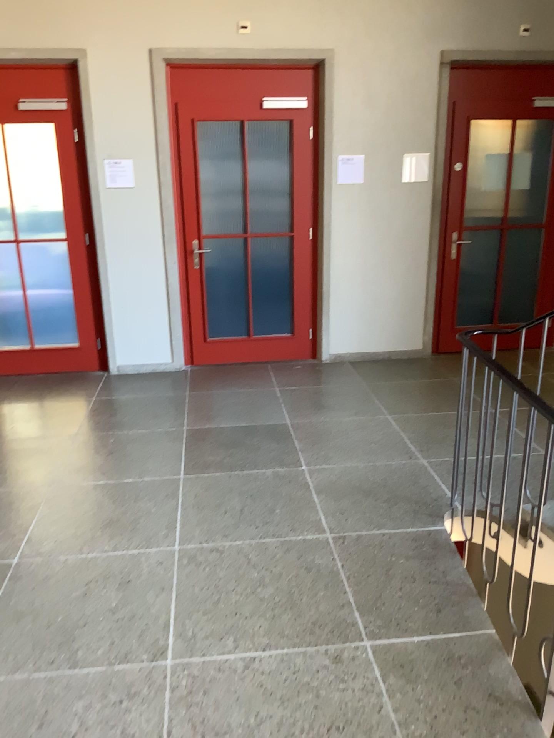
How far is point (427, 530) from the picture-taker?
2838mm

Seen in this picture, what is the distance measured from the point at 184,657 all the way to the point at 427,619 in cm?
89

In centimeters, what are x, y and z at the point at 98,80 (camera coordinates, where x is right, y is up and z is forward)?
(-132, 209, 457)

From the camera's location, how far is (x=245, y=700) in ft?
6.29

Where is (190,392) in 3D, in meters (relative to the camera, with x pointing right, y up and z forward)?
(-0.65, -0.24, 4.67)

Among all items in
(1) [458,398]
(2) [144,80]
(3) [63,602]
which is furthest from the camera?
(2) [144,80]

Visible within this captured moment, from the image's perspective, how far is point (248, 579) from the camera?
2504 millimetres

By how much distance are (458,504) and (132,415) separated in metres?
2.38

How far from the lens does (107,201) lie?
478cm

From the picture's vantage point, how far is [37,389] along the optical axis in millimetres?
4766

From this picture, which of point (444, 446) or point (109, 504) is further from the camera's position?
point (444, 446)

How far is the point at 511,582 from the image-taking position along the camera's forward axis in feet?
6.80

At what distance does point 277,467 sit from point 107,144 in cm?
288

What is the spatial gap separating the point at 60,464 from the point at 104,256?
1.94m

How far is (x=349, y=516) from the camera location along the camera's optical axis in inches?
117

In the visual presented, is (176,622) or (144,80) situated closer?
(176,622)

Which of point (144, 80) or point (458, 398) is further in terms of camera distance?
point (144, 80)

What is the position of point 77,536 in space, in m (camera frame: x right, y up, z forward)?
(-0.91, -0.81, 2.82)

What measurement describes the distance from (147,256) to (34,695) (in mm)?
3482

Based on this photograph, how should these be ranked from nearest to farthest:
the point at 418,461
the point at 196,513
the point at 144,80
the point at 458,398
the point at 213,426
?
1. the point at 458,398
2. the point at 196,513
3. the point at 418,461
4. the point at 213,426
5. the point at 144,80

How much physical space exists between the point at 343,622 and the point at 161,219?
356 cm

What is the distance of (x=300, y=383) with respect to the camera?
189 inches

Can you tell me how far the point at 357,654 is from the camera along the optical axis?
210cm
